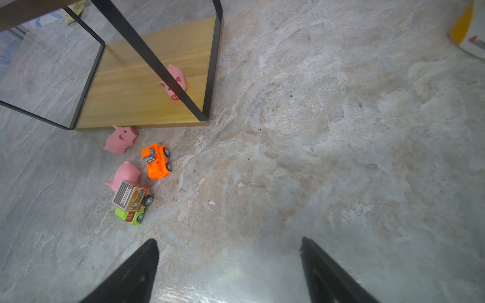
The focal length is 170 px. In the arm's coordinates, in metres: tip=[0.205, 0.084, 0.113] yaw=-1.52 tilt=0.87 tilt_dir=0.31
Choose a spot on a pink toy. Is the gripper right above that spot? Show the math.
Pink toy: at (120, 140)
Going straight down, the gripper lands at: (255, 233)
Error right in the picture ~ -0.198 m
Error up in the picture ~ 0.122 m
Picture right, in the arm's axes = (cos(yaw), sin(yaw)) = (cos(-1.52), sin(-1.52)) = (0.051, -0.999)
Picture up, in the arm's axes = (-sin(yaw), cos(yaw)) = (0.999, 0.051)
Move = error right * picture right + error up * picture up = -0.198 * (0.051, -0.999) + 0.122 * (0.999, 0.051) = (0.112, 0.204) m
Goal = tip + move = (0.205, 0.084) + (0.112, 0.204) = (0.317, 0.288) m
Distance to move = sqrt(0.112**2 + 0.204**2) = 0.233 m
Lined up (within 0.02 m)? 0.233 >= 0.02, so no
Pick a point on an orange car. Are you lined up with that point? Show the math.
Orange car: at (155, 155)
Going straight down, the gripper lands at: (255, 233)
Error right in the picture ~ -0.128 m
Error up in the picture ~ 0.093 m
Picture right, in the arm's axes = (cos(yaw), sin(yaw)) = (cos(-1.52), sin(-1.52)) = (0.051, -0.999)
Picture up, in the arm's axes = (-sin(yaw), cos(yaw)) = (0.999, 0.051)
Move = error right * picture right + error up * picture up = -0.128 * (0.051, -0.999) + 0.093 * (0.999, 0.051) = (0.086, 0.133) m
Goal = tip + move = (0.205, 0.084) + (0.086, 0.133) = (0.291, 0.217) m
Distance to move = sqrt(0.086**2 + 0.133**2) = 0.158 m
Lined up (within 0.02 m)? 0.158 >= 0.02, so no
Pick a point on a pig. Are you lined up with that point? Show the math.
Pig: at (128, 173)
Going straight down, the gripper lands at: (255, 233)
Error right in the picture ~ -0.172 m
Error up in the picture ~ 0.073 m
Picture right, in the arm's axes = (cos(yaw), sin(yaw)) = (cos(-1.52), sin(-1.52)) = (0.051, -0.999)
Picture up, in the arm's axes = (-sin(yaw), cos(yaw)) = (0.999, 0.051)
Move = error right * picture right + error up * picture up = -0.172 * (0.051, -0.999) + 0.073 * (0.999, 0.051) = (0.064, 0.176) m
Goal = tip + move = (0.205, 0.084) + (0.064, 0.176) = (0.269, 0.260) m
Distance to move = sqrt(0.064**2 + 0.176**2) = 0.187 m
Lined up (within 0.02 m)? 0.187 >= 0.02, so no
